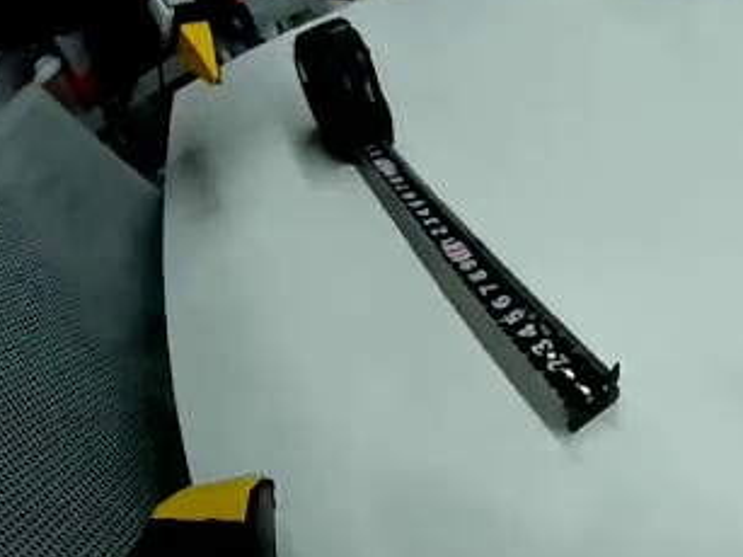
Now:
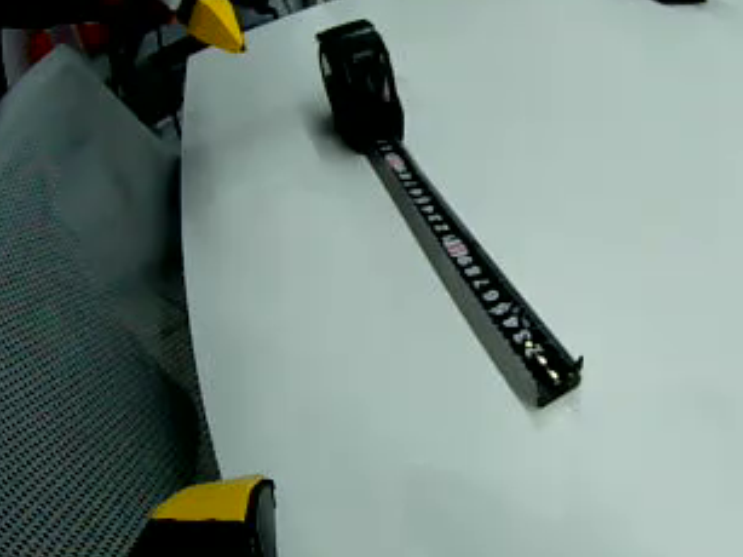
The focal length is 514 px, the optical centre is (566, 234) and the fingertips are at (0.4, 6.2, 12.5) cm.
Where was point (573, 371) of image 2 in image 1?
[609, 383]
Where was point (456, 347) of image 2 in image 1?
[466, 363]
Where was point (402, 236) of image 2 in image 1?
[398, 244]
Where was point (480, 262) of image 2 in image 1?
[486, 265]
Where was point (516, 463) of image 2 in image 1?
[548, 491]
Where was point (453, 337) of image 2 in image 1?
[463, 353]
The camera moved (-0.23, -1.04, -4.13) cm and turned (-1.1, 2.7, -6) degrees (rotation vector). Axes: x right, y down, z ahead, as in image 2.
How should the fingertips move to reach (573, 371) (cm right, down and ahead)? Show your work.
In image 1: (609, 383)
Lens distortion: small
With the camera's turn undone = (609, 383) rotated by (1.1, -2.7, 6) degrees = (569, 374)
Disparity in x = 569 - 573 = -4 px, too small to triangulate
Depth by eye ≈ 22.9 cm
Right of the camera ≈ 0.3 cm
Down from the camera ≈ 6.3 cm
Offset = (right, down, depth) - fingertips = (0.3, 6.3, 22.9) - (0.4, 6.2, 12.5) = (-0.1, 0.1, 10.4) cm
Between the fingers? no
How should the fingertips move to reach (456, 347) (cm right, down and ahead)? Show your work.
In image 1: (466, 363)
Lens distortion: small
With the camera's turn undone = (466, 363) rotated by (1.1, -2.7, 6) degrees = (429, 341)
Disparity in x = 429 - 456 = -27 px
Pixels from centre = 429 - 566 = -137 px
Depth = (focal length · move right - pixels from centre · move ahead) / disparity = (514 · (-0.23) - (-137) · (-4.13)) / (-27) = (-118.22 - 565.81) / (-27) = -684.03 / (-27) = 25.3 cm
Right of the camera ≈ -5.6 cm
Down from the camera ≈ 5.8 cm
Offset = (right, down, depth) - fingertips = (-5.6, 5.8, 25.3) - (0.4, 6.2, 12.5) = (-6.0, -0.4, 12.8) cm
Between the fingers? no
